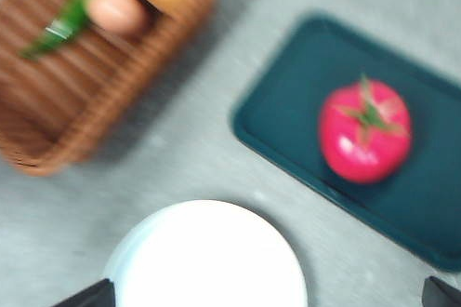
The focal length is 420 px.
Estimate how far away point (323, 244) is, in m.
0.39
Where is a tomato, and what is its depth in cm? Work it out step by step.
Location: (365, 124)
Endpoints: (345, 87), (385, 177)
Size in the image = sqrt((385 - 345)^2 + (177 - 87)^2) = 98 px
Physical size: about 8.4 cm
Distance = focal length * physical size / size in the image = 420 * 8.4 / 98 = 36.0 cm
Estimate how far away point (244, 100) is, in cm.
43.0
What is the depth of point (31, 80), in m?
0.47
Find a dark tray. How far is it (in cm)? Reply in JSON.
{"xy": [443, 206], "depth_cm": 37.7}
